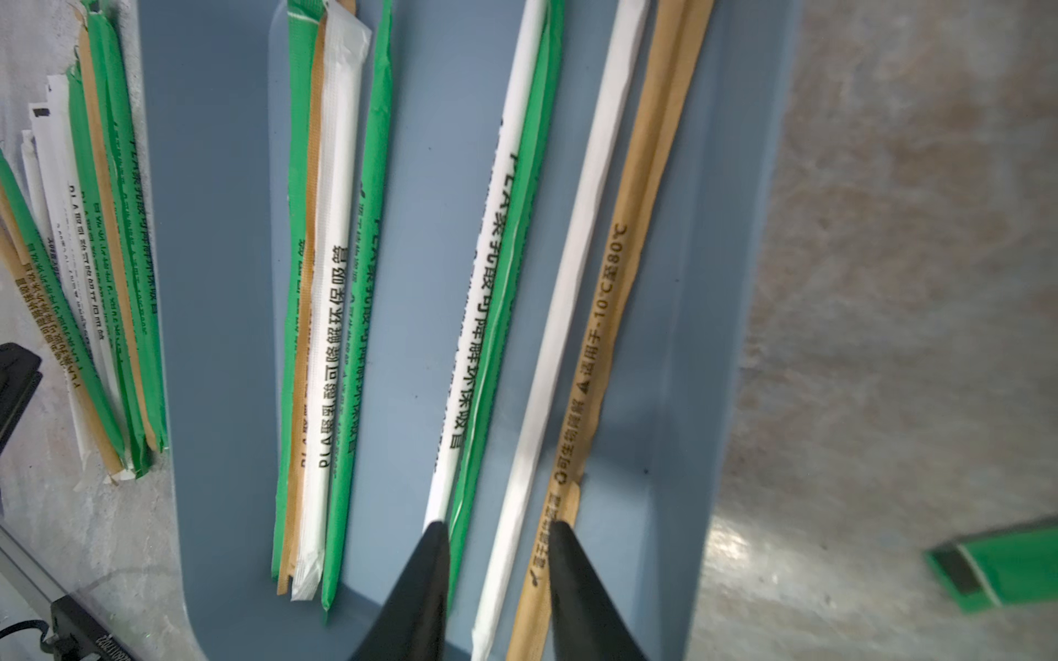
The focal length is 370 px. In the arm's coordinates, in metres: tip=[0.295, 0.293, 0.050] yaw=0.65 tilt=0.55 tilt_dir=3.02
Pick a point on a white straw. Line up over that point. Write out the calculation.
White straw: pixel (549, 377)
Spot straight below the gripper: (544, 490)
Offset right in the picture: about 0.002 m
Offset up in the picture: about 0.035 m
Picture right, in the arm's axes = (cos(yaw), sin(yaw)) = (cos(0.65), sin(0.65)) = (0.796, 0.605)
Picture up, in the arm's axes = (-sin(yaw), cos(yaw)) = (-0.605, 0.796)
Move = offset right * picture right + offset up * picture up = 0.002 * (0.796, 0.605) + 0.035 * (-0.605, 0.796) = (-0.020, 0.029) m
Goal = tip + move = (0.295, 0.293) + (-0.020, 0.029) = (0.275, 0.322) m
Length of the move = sqrt((-0.020)^2 + 0.029^2) = 0.035 m
Lined up already (within 0.02 m)? 0.035 >= 0.02, so no
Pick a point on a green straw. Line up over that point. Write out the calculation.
Green straw: pixel (545, 76)
Spot straight below the gripper: (544, 490)
Offset right in the picture: about 0.001 m
Offset up in the picture: about 0.116 m
Picture right, in the arm's axes = (cos(yaw), sin(yaw)) = (cos(0.65), sin(0.65)) = (0.796, 0.605)
Picture up, in the arm's axes = (-sin(yaw), cos(yaw)) = (-0.605, 0.796)
Move = offset right * picture right + offset up * picture up = 0.001 * (0.796, 0.605) + 0.116 * (-0.605, 0.796) = (-0.069, 0.093) m
Goal = tip + move = (0.295, 0.293) + (-0.069, 0.093) = (0.226, 0.386) m
Length of the move = sqrt((-0.069)^2 + 0.093^2) = 0.116 m
Lined up already (within 0.02 m)? 0.116 >= 0.02, so no
